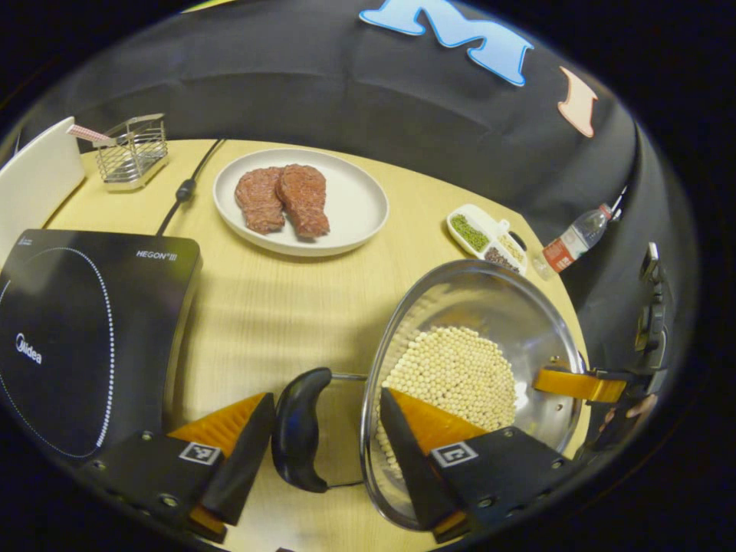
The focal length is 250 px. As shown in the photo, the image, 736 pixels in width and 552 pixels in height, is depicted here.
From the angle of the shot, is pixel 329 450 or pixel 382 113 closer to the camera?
pixel 329 450

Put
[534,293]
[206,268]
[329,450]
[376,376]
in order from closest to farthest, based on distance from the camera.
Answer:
[376,376], [329,450], [206,268], [534,293]

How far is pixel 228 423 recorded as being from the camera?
0.085m

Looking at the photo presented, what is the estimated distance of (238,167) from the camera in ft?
0.858

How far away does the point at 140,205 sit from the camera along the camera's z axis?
197 millimetres

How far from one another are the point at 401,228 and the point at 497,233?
21.0 cm

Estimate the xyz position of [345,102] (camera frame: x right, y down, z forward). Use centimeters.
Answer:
(-2.4, -36.6, 34.6)

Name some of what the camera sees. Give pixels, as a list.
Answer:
- wire basket (134, 149)
- black induction cooktop (84, 337)
- white board (31, 184)

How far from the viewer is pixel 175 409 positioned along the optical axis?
0.110 metres

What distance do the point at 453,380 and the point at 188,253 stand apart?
252mm

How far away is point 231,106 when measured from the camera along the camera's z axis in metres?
0.294

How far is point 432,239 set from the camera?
0.338 metres

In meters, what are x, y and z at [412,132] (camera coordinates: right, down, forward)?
(0.106, -0.334, 0.421)

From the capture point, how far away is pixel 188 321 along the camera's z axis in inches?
6.16

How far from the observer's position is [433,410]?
11.4cm

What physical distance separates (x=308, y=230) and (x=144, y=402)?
8.56 inches

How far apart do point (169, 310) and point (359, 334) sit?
15.4cm

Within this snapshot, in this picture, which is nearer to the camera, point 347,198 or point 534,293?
point 534,293
